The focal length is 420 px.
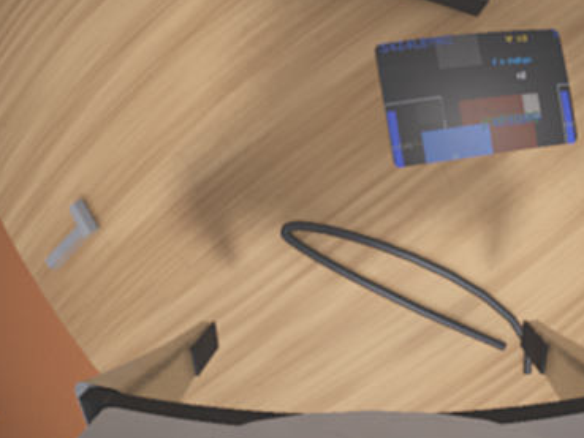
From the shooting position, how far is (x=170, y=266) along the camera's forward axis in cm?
19.4

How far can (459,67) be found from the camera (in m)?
0.16

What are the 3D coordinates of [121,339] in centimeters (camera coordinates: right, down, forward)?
(-9.4, 6.3, 20.6)

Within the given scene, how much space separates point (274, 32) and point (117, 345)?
17.6cm

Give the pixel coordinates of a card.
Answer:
(475, 95)

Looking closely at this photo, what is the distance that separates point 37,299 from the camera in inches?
45.91

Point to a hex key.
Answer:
(75, 236)

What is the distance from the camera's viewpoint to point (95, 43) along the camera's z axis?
18.6cm

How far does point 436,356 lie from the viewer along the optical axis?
0.18 metres

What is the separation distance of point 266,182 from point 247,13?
0.08 meters

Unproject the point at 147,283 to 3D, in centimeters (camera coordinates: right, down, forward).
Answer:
(-7.2, 3.1, 19.7)

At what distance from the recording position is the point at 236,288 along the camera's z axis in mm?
189

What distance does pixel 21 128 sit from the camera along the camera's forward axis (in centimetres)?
20.2

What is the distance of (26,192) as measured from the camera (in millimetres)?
206

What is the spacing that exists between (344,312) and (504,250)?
0.08 m
